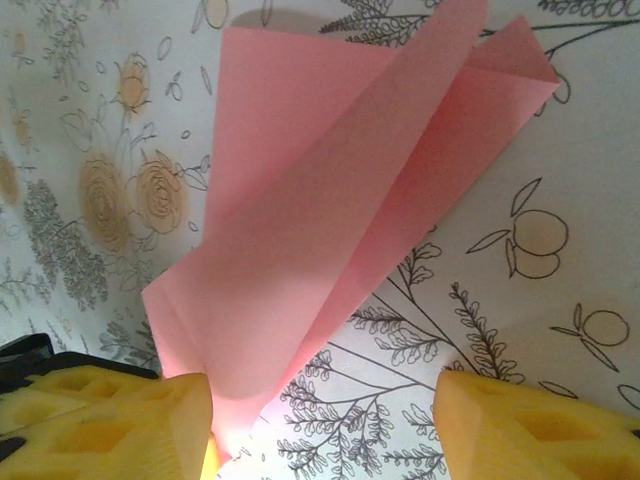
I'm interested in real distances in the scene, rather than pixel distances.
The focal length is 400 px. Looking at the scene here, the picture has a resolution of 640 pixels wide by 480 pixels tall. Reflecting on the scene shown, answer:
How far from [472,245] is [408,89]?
0.034 meters

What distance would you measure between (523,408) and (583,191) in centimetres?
4.0

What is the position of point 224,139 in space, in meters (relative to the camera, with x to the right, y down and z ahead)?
(-0.027, -0.028, 0.112)

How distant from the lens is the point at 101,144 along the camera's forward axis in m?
0.158

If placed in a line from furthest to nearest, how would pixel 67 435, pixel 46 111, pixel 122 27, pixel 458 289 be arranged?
pixel 46 111
pixel 122 27
pixel 458 289
pixel 67 435

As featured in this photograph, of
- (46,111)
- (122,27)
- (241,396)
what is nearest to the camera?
(241,396)

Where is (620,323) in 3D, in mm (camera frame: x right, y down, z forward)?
(53, 15, 70)

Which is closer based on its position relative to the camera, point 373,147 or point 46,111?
point 373,147

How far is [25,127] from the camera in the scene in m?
0.195

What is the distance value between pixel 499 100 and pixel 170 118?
0.332ft

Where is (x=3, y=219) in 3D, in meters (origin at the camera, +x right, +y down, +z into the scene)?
(-0.193, -0.013, 0.241)

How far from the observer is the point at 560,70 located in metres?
0.067

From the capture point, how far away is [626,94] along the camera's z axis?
0.207ft

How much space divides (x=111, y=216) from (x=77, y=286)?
0.059 metres

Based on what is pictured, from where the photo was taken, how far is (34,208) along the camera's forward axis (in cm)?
21.0

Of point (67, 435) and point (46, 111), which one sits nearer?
point (67, 435)

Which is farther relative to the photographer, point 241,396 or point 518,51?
point 241,396

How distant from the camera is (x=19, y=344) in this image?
0.164m

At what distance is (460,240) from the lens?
0.083 m

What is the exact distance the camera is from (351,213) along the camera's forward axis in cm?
8.0

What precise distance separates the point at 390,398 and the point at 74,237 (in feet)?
0.543

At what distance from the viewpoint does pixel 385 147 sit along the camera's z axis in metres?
0.075

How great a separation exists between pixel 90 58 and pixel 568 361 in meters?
0.180
